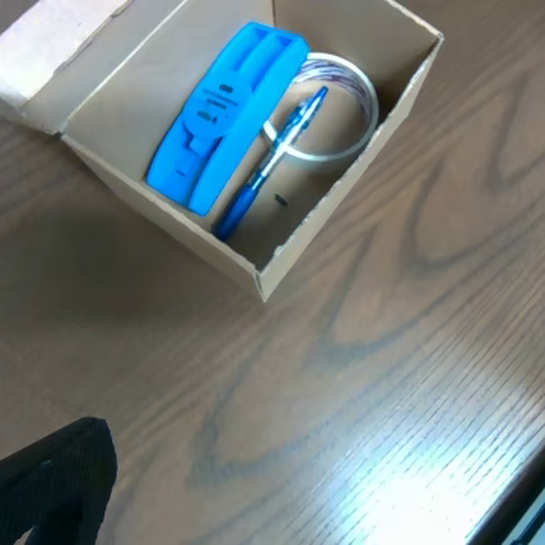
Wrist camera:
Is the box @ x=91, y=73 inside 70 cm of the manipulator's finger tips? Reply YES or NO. YES
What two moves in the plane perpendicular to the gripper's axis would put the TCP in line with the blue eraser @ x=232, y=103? 7.0 cm left, 2.9 cm up
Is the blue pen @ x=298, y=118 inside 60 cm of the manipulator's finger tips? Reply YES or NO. YES
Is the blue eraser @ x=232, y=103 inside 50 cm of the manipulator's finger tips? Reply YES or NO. YES
